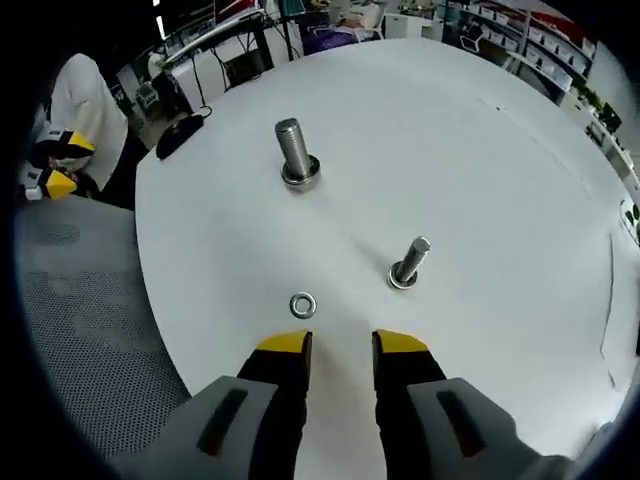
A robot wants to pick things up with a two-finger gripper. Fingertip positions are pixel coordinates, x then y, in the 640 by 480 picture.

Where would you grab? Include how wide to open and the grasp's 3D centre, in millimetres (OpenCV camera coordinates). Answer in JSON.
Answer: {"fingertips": [[388, 250], [429, 281]], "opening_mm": 32, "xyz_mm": [44, 16, 118]}

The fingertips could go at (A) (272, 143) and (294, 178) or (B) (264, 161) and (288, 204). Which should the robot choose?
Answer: A

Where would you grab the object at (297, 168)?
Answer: [[268, 160], [323, 147]]

